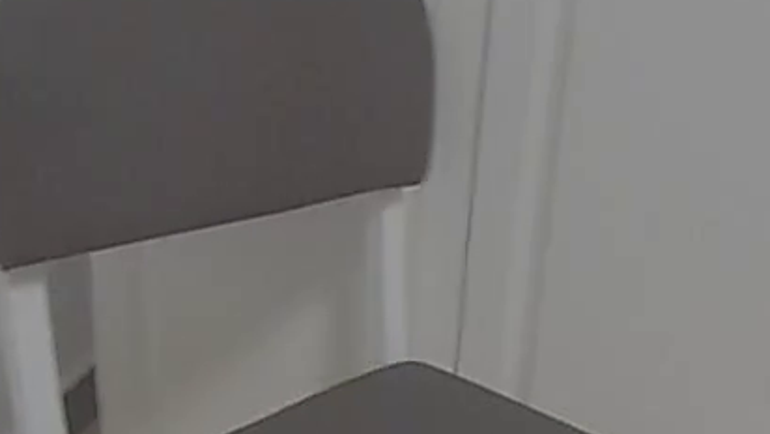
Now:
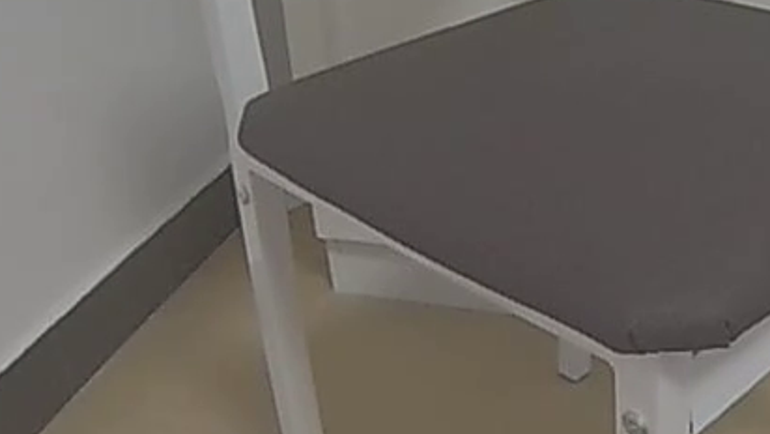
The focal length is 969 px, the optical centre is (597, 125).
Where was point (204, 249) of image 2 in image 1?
out of view
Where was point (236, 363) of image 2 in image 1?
out of view
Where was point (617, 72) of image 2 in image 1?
out of view
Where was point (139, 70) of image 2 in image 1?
out of view
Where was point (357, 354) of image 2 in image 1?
out of view
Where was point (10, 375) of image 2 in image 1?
out of view
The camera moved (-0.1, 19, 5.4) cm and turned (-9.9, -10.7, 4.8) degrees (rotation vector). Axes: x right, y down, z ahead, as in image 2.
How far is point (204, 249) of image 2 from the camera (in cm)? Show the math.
Match in image 1: out of view, so can't triangulate
Estimated depth ≈ 122.6 cm
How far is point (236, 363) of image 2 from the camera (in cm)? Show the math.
Match in image 1: out of view, so can't triangulate
Estimated depth ≈ 103.7 cm
